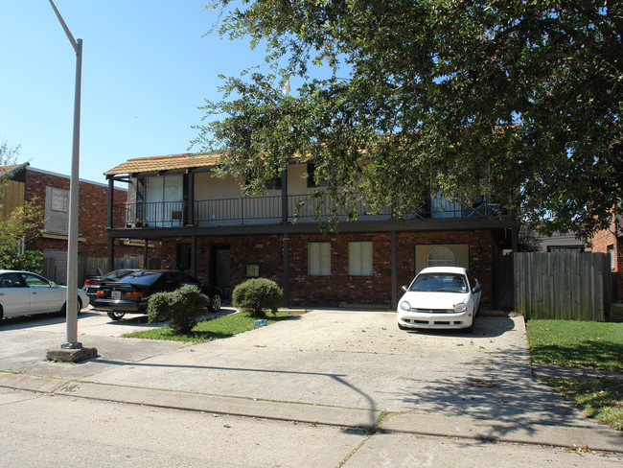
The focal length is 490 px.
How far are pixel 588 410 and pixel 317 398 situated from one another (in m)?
3.08

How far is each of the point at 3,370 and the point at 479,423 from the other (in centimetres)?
725

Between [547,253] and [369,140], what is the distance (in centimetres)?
793

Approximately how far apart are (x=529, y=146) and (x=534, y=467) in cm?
444

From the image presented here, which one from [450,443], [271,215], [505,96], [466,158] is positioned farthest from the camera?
[271,215]

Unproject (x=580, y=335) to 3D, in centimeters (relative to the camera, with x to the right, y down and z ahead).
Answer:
(584, 220, 1060)

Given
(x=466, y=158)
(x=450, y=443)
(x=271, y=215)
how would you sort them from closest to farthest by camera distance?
(x=450, y=443) < (x=466, y=158) < (x=271, y=215)

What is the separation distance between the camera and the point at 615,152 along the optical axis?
278 inches

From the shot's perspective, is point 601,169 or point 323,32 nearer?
point 601,169

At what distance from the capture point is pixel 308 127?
787 cm

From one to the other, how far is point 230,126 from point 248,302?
637 cm

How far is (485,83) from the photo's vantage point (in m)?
7.60

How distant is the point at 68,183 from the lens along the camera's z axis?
25062mm

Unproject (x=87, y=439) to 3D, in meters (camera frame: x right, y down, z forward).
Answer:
(-2.22, 2.04, 4.83)

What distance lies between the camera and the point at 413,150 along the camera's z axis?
8.80 meters

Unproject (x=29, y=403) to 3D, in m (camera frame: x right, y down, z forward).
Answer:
(-3.62, 2.17, 6.25)

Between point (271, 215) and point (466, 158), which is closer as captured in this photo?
point (466, 158)

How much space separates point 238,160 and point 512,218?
5574mm

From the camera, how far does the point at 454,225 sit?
14906 millimetres

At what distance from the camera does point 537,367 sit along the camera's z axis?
762 centimetres

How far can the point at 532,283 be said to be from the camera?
45.0 ft

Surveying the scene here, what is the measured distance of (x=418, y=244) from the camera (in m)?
16.7

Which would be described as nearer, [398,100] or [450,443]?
[450,443]
